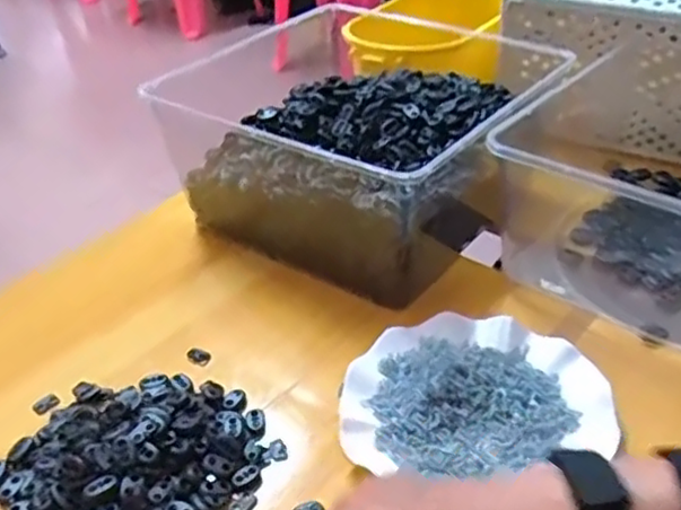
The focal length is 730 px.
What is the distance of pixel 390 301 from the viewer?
63.0 cm

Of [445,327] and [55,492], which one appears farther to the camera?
[445,327]

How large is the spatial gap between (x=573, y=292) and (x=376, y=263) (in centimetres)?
18.3

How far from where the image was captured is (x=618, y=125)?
819 mm

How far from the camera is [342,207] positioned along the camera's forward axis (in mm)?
591

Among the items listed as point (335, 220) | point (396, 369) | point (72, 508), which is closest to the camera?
point (72, 508)

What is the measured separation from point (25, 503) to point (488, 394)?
0.318 metres

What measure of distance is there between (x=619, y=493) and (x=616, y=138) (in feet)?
1.987

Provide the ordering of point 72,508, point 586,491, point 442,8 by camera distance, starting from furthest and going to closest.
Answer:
1. point 442,8
2. point 72,508
3. point 586,491

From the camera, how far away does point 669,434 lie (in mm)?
544

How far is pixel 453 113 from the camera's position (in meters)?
0.694

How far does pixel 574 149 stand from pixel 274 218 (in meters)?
0.401

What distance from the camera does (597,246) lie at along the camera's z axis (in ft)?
2.260

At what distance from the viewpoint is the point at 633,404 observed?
1.828 ft

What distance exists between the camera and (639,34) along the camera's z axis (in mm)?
746

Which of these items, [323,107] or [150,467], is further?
[323,107]

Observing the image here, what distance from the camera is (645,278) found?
63.7cm

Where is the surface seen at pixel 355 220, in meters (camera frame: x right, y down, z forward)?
(0.012, -0.028, 0.591)

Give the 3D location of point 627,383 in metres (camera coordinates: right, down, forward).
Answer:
(0.224, 0.100, 0.563)

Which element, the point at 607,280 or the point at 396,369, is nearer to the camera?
the point at 396,369

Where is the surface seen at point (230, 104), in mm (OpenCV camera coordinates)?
(-366, -503, 2469)

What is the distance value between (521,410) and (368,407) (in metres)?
0.107

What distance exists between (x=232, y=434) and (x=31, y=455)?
139 millimetres
